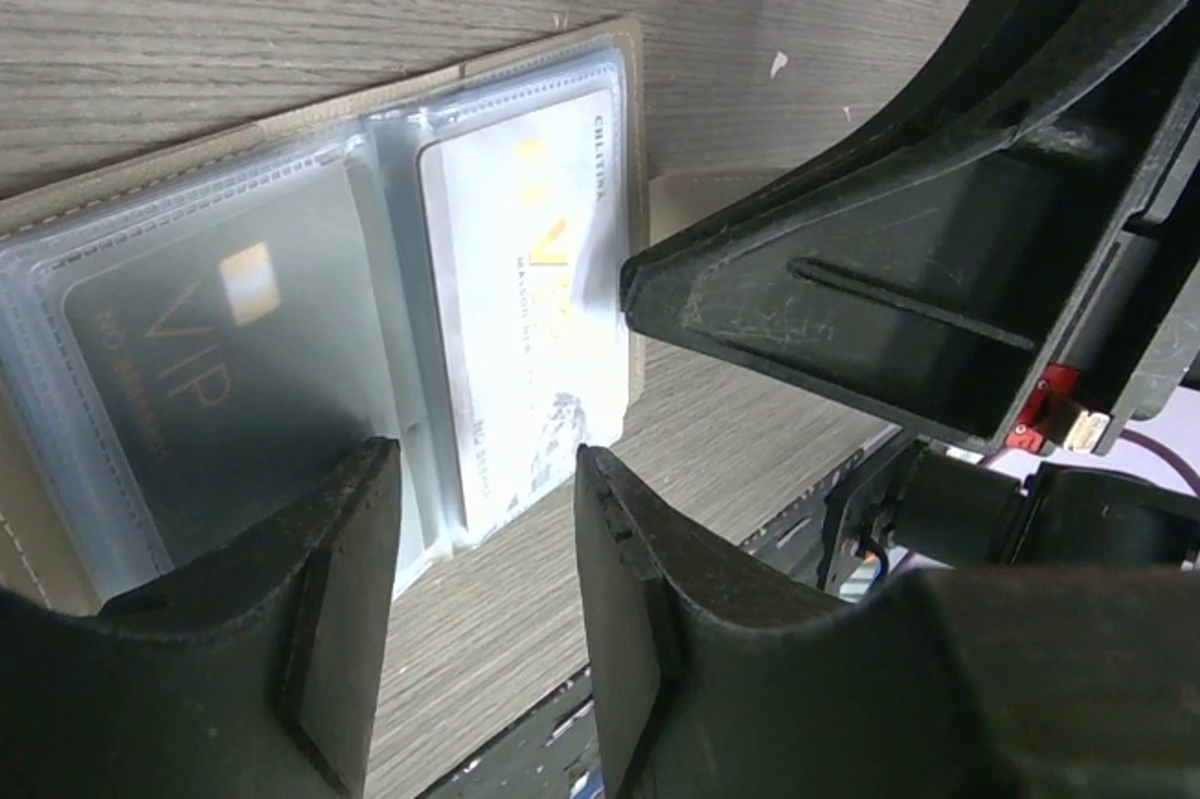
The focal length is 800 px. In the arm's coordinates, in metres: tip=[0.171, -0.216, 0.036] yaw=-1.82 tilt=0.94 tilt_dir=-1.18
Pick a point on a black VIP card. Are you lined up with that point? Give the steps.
Black VIP card: pixel (228, 329)
Spot straight below the gripper: (405, 425)
Offset right in the picture ≈ -0.037 m
Offset up in the picture ≈ 0.030 m
Picture right, in the arm's axes = (cos(yaw), sin(yaw)) = (cos(-1.82), sin(-1.82)) = (-0.247, -0.969)
Picture up, in the arm's axes = (-sin(yaw), cos(yaw)) = (0.969, -0.247)
Move = offset right × picture right + offset up × picture up = -0.037 × (-0.247, -0.969) + 0.030 × (0.969, -0.247) = (0.038, 0.028) m
Goal = tip + move = (0.171, -0.216) + (0.038, 0.028) = (0.209, -0.188) m
Distance to move = √(0.038² + 0.028²) = 0.047 m
Lined up (within 0.02 m)? 0.047 ≥ 0.02, so no
